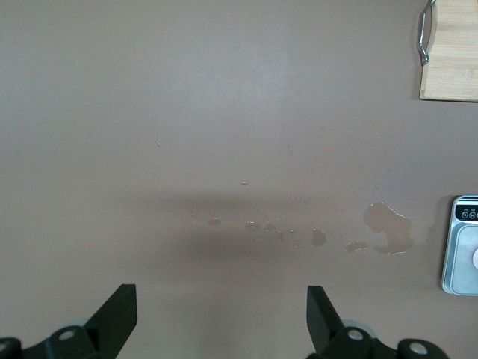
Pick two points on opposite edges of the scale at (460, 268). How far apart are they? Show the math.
Real size ≈ 19.4 cm
Edges: (460, 197), (460, 295)
Apparent size = 295 − 197 = 98 px
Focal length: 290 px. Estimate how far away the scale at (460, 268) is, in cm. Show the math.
Depth = focal length × real size / apparent size = 290 × 19.4 / 98 = 57.4 cm
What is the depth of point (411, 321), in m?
0.611
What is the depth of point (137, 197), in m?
0.562
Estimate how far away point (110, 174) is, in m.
0.554
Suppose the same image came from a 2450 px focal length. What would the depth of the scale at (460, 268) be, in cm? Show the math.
Depth = focal length × real size / apparent size = 2450 × 19.4 / 98 = 485.0 cm
